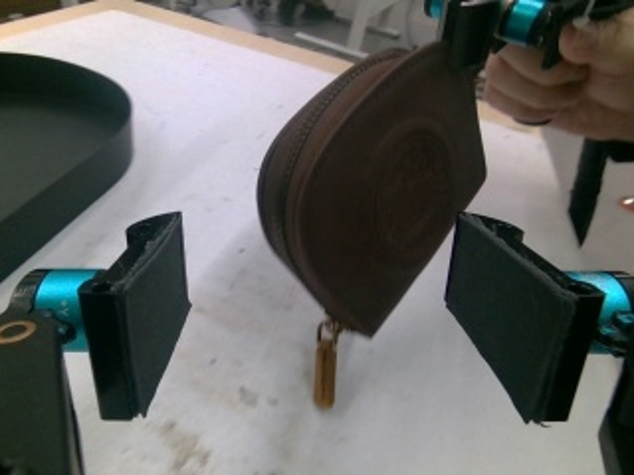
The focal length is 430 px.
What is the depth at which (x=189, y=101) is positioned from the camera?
34.9 centimetres

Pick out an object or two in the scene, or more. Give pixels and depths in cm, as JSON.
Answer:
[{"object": "pouch", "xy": [379, 192], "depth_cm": 15.1}]

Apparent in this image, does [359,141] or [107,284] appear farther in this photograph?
[359,141]

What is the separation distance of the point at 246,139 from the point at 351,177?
198mm

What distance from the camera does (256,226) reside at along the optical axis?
0.246m

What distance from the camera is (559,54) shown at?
0.215 meters

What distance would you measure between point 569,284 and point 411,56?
0.104m

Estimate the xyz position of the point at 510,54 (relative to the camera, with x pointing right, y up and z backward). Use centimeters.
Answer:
(9.9, 9.4, -22.9)

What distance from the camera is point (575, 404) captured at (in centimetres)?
20.4

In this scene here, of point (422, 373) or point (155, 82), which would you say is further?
point (155, 82)

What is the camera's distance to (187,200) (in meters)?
0.249

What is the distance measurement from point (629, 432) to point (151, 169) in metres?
0.259

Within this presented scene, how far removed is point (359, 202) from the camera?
14.7 centimetres

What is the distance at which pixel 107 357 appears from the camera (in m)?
0.071

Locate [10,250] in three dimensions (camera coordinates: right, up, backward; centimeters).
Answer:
(-13.4, -0.6, -17.6)

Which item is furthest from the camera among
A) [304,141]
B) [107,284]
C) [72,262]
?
[72,262]

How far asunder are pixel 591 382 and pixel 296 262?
0.551 ft

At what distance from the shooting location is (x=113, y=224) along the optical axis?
220mm
